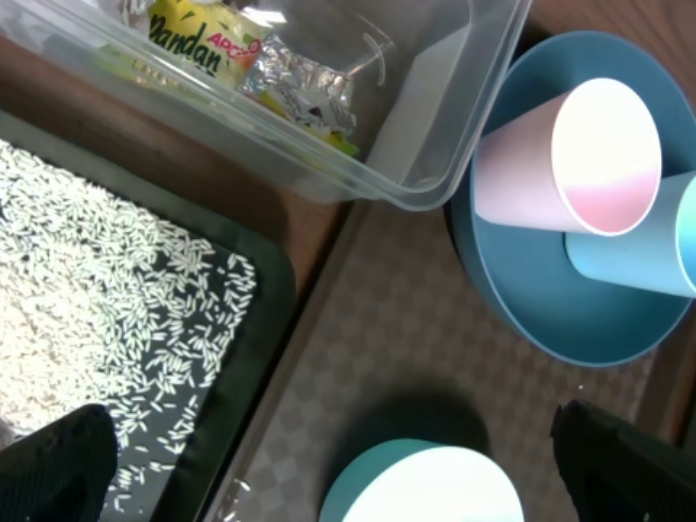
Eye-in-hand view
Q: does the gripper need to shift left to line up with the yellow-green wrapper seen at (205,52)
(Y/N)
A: Y
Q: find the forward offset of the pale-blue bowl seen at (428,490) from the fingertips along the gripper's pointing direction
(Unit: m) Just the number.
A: 0.096
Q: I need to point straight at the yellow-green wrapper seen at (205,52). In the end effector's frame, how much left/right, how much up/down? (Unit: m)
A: 0.063 left, 0.063 up
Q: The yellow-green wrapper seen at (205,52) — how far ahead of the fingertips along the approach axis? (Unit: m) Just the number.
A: 0.185
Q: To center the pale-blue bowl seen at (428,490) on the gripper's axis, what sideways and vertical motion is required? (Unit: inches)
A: 2.0 right, 5.6 down
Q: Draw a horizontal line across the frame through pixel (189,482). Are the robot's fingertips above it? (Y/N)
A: Y
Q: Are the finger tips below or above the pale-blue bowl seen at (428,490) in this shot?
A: above
